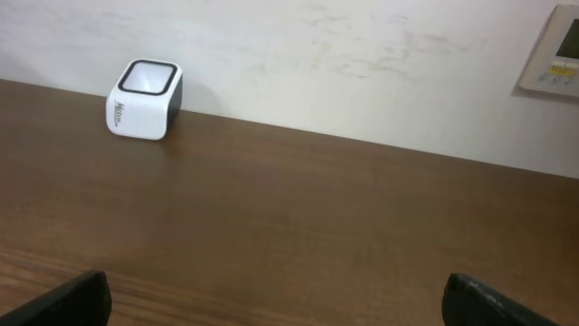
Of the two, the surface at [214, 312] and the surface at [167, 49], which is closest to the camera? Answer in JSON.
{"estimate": "surface at [214, 312]"}
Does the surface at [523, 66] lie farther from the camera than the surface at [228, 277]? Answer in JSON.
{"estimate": true}
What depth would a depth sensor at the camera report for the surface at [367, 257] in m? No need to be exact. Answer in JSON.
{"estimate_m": 0.36}
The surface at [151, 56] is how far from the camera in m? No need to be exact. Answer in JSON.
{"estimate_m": 0.59}
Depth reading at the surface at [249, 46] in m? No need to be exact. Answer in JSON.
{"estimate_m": 0.57}
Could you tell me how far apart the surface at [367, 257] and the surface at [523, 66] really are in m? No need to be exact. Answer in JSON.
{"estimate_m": 0.44}
